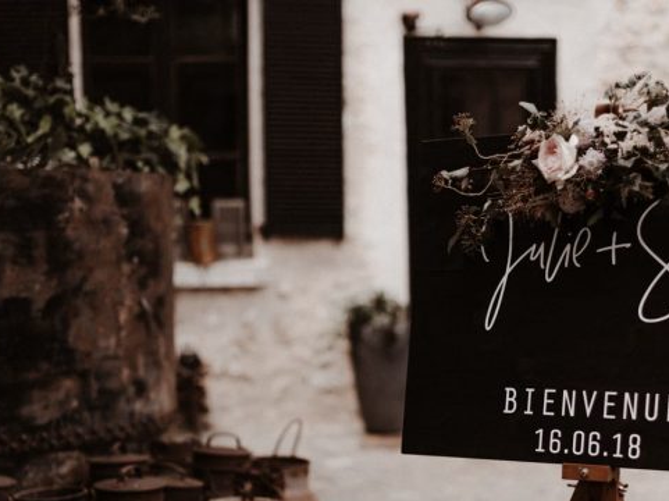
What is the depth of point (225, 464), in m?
4.500
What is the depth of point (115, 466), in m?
4.266
